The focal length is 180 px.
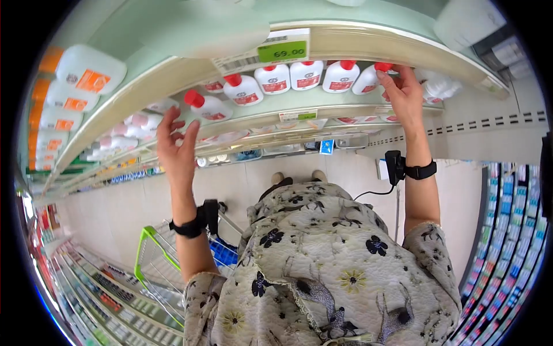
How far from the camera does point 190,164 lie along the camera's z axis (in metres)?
0.261

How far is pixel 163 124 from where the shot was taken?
0.229 meters

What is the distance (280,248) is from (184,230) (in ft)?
0.637

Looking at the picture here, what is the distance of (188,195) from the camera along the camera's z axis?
27.5 centimetres

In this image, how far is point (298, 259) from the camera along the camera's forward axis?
0.649ft

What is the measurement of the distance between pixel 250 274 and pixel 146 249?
2.550 ft

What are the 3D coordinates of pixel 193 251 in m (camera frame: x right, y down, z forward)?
(-0.175, 0.142, 0.290)

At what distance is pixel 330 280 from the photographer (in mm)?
178

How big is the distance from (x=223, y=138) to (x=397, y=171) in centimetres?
52.1

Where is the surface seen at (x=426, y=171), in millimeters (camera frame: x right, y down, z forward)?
(266, -10, 253)

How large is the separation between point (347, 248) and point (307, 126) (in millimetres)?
460

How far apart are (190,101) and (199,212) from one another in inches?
8.05

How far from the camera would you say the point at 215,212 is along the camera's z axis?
33.5cm

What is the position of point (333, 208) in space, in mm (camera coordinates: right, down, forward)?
(87, 55, 303)

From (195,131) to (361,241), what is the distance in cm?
29.0

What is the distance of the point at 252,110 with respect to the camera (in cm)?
35.2

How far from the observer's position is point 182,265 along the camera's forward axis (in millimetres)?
283

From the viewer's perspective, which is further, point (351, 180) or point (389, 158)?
point (351, 180)

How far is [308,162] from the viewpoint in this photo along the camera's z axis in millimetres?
1226
